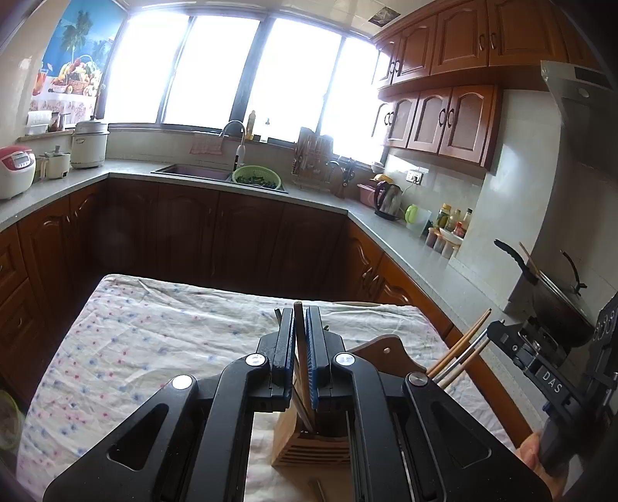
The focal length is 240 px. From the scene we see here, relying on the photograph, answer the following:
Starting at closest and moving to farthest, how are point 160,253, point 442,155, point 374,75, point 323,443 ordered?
1. point 323,443
2. point 442,155
3. point 160,253
4. point 374,75

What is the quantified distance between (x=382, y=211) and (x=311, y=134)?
727 millimetres

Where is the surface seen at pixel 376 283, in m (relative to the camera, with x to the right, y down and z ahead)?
(0.334, 0.127, 0.961)

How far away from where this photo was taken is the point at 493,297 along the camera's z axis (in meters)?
0.66

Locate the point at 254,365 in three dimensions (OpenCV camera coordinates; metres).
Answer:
(-0.015, 0.038, 0.074)

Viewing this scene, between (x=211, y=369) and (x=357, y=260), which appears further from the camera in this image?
(x=357, y=260)

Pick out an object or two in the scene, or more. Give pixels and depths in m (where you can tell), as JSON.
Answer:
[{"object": "grey counter", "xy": [406, 255], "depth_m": 0.849}, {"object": "cloth-covered table", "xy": [155, 348], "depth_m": 0.300}, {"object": "green colander", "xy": [257, 178], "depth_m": 1.470}, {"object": "wooden chopstick", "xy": [298, 309], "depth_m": 0.116}, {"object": "slotted wooden utensil holder", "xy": [309, 448], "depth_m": 0.161}, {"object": "black pan", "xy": [549, 297]}]

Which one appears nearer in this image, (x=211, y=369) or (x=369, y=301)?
(x=211, y=369)

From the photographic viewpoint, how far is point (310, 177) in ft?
5.24

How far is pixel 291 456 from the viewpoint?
0.571 ft

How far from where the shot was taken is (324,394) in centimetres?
6.5

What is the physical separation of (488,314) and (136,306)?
52.2 centimetres

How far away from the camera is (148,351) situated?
0.29 meters

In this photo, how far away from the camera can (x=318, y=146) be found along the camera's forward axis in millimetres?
1545

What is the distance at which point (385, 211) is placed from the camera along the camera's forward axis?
142.3 cm

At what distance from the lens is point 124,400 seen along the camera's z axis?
0.20 metres

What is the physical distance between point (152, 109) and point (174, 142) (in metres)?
0.48

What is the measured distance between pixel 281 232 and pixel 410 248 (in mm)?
697
